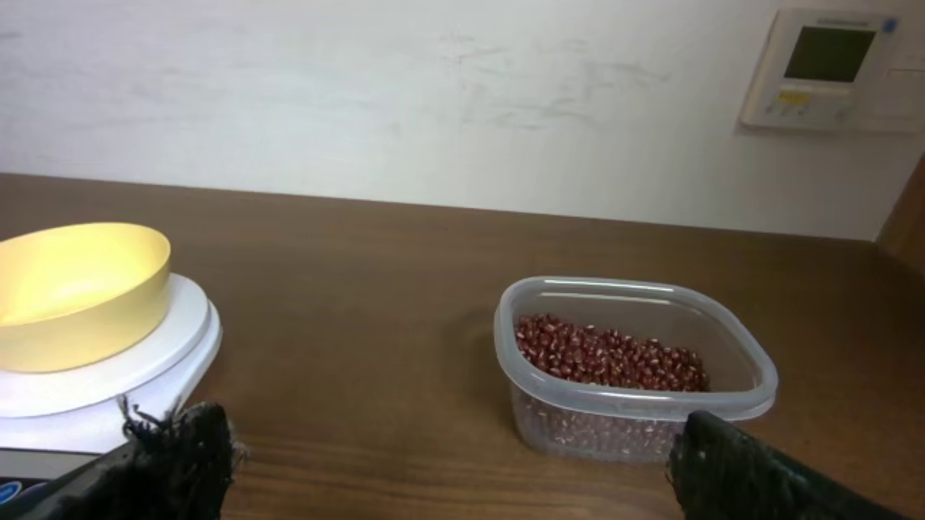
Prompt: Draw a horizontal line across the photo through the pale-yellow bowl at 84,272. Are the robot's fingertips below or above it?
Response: below

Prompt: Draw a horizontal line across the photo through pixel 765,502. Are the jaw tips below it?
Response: no

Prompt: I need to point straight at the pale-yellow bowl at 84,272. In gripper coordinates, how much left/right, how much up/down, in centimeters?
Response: 26.7 left and 7.5 down

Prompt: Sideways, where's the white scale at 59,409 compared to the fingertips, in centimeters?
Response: 22.5 left

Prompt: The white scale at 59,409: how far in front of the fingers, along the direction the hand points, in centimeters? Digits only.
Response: 13.0

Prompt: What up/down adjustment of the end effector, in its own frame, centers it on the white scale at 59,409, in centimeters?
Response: 11.5 down

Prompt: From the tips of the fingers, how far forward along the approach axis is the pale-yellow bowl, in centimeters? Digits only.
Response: 22.3

